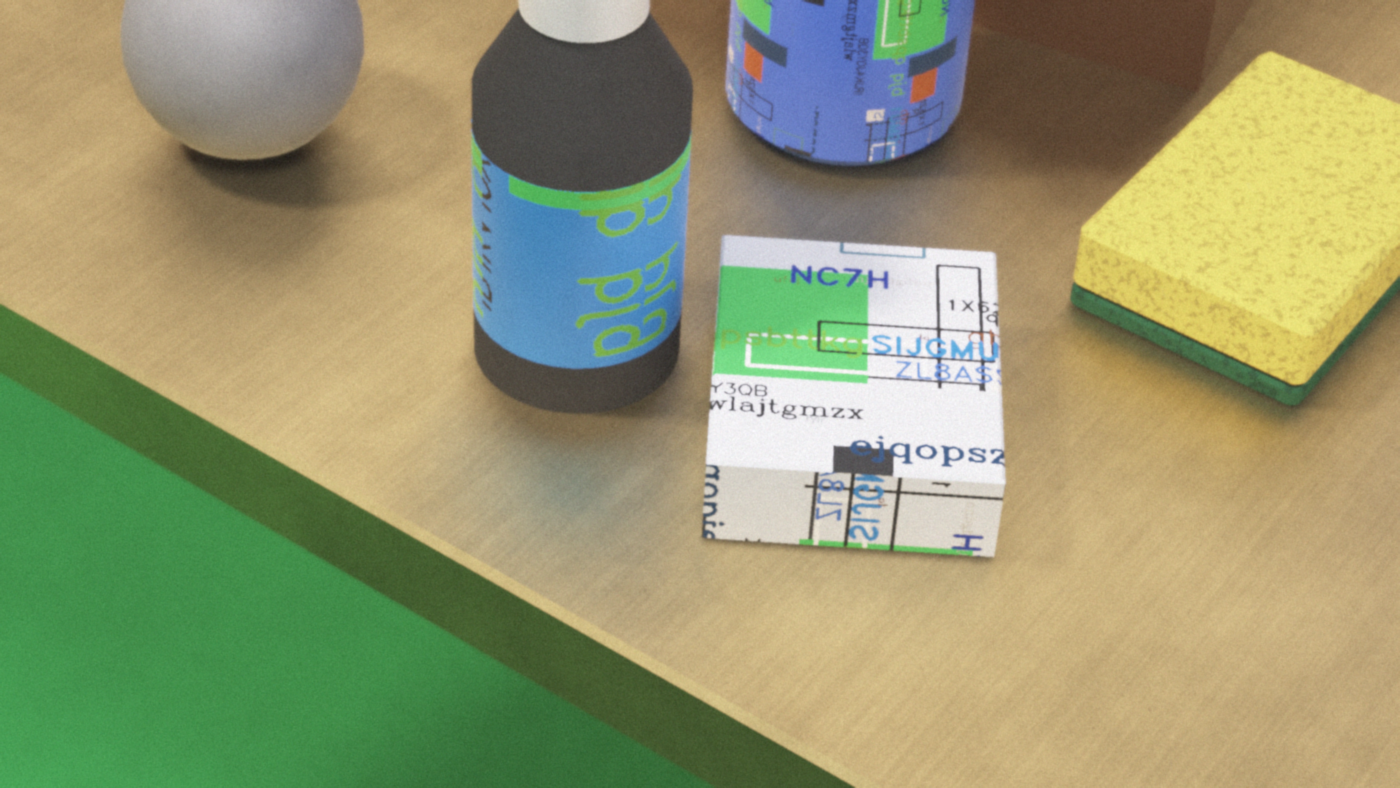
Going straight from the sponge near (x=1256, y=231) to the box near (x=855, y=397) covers 12.5 centimeters.
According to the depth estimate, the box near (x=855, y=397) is 68.8 centimeters from the camera.
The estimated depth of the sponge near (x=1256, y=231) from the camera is 74.2 centimeters.
